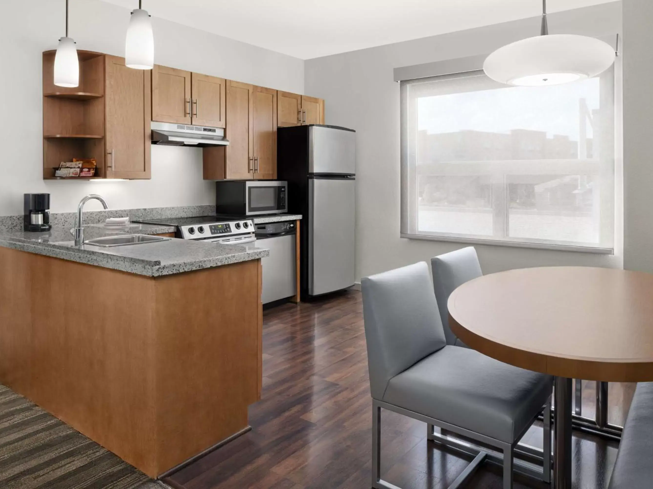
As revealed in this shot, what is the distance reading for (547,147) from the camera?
4.39 metres

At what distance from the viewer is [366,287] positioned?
1.85m

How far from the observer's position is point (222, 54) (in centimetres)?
493

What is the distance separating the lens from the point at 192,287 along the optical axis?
6.92ft

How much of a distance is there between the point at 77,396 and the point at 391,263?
3.60 meters

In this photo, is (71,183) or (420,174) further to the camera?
(420,174)

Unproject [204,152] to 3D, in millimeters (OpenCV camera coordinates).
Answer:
(-1138, -861, 4799)

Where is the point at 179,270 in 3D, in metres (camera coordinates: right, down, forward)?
(-0.58, 0.10, 2.02)

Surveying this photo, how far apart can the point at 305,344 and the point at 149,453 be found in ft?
5.91

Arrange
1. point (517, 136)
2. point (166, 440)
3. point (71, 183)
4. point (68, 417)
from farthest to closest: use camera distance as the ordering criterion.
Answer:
point (517, 136), point (71, 183), point (68, 417), point (166, 440)

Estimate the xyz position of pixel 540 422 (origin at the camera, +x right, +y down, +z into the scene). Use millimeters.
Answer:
(1043, 869, 2496)

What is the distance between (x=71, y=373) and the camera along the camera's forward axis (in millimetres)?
2412

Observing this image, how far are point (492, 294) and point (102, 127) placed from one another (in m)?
3.00

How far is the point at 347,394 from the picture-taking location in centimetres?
286

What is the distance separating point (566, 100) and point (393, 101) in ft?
5.49

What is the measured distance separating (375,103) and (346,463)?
13.3 ft

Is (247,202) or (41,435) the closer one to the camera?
(41,435)

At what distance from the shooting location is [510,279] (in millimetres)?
2335

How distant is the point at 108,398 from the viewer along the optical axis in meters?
2.21

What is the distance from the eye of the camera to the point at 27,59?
3502 millimetres

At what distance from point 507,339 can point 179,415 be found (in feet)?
4.48

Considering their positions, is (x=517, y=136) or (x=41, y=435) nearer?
(x=41, y=435)

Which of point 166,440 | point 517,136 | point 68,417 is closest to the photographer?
point 166,440
